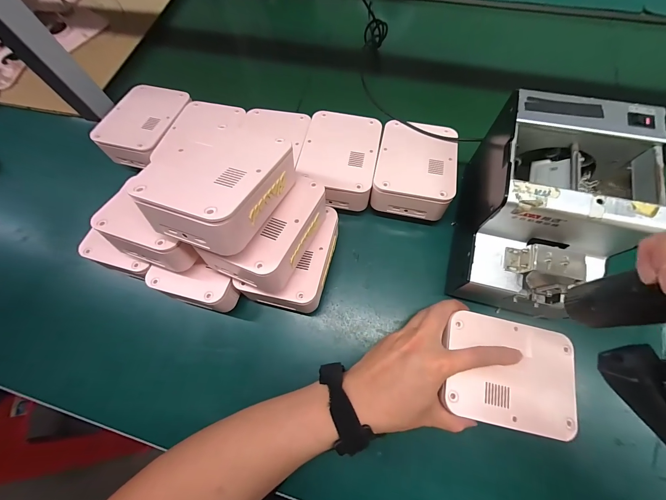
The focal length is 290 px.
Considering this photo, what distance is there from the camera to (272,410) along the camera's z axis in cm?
28.2

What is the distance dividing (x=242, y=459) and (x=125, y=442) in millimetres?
1060

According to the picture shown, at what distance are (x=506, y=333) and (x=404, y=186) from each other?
0.625 feet

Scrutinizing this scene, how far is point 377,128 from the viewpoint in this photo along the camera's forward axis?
39.1cm

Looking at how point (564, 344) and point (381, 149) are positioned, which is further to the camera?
point (381, 149)

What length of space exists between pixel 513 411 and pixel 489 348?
0.062m

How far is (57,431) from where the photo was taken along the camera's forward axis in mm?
830

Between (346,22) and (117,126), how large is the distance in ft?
1.646

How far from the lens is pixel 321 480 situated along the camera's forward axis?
30.5cm

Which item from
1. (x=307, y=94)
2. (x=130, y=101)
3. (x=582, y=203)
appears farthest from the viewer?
(x=307, y=94)

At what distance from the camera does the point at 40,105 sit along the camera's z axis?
54.6cm

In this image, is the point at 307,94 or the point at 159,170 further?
the point at 307,94

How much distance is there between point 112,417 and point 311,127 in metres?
1.038

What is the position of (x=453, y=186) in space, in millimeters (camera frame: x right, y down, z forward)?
(143, -75, 342)

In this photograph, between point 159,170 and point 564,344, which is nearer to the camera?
point 159,170

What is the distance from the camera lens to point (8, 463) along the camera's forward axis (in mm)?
641

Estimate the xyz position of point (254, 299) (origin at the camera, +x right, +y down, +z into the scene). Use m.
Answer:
(-0.096, 0.060, 0.351)

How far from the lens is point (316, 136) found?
385 millimetres

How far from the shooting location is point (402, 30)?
2.087 feet

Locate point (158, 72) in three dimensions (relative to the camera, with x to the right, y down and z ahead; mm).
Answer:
(-341, -347, 564)

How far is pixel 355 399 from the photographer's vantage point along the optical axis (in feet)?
0.839

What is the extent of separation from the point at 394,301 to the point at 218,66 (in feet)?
2.121

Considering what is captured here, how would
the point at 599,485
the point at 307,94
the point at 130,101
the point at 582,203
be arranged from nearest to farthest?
the point at 582,203, the point at 599,485, the point at 130,101, the point at 307,94
